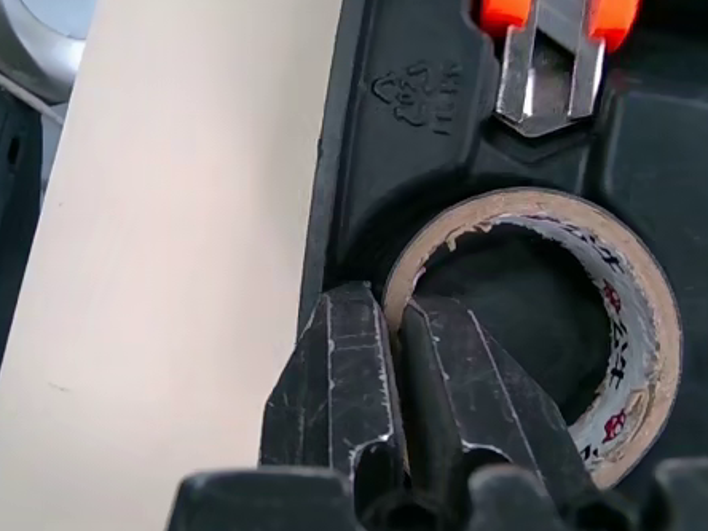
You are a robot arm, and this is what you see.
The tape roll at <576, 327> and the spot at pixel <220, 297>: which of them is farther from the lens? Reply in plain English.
Probably the spot at pixel <220, 297>.
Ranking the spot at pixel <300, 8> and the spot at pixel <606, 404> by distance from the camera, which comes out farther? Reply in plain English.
The spot at pixel <300, 8> lies farther out.
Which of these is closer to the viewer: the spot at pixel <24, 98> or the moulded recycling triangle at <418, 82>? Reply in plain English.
The moulded recycling triangle at <418, 82> is nearer.
